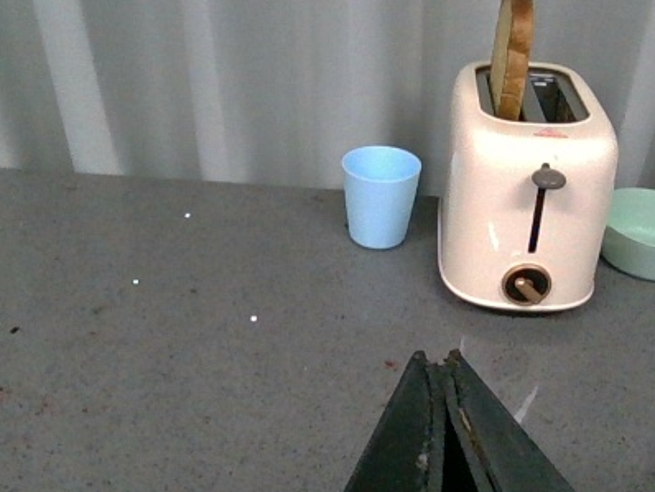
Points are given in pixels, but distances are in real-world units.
From point (359,104) to point (257,109) it is 4.9 inches.
Point (547,464) appears at a camera distance of 2.8 inches.
Seen from the camera, point (359,104) lies at a depth of 27.6 inches.
In camera coordinates, point (257,109) has a depth of 29.6 inches.
Point (420,487) lies at roughly 2.7 inches from the camera.
The distance of point (420,487) from point (547,464) is about 0.6 inches.
Looking at point (545,203) and point (310,208), the camera sits closer to point (545,203).
